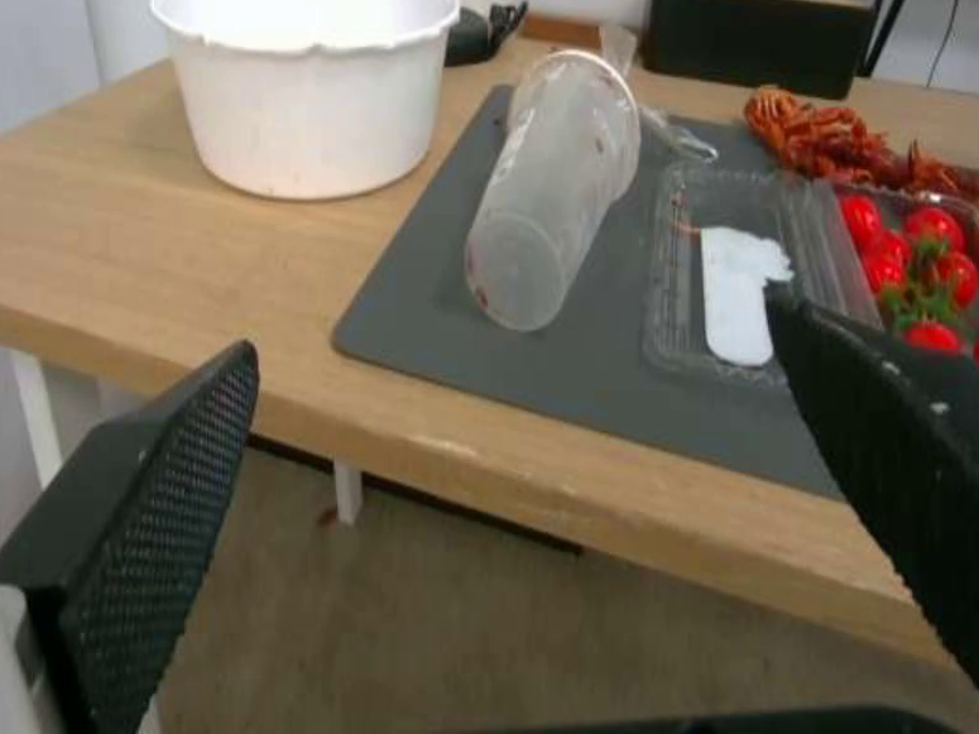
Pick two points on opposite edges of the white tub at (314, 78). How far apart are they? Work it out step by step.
Physical span ≈ 17.9 cm
Opposite edges: (178, 78), (440, 78)
Span in pixels = 440 − 178 = 262 px
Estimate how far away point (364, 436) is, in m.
0.28
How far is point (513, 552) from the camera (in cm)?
119.5
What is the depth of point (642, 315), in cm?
35.6
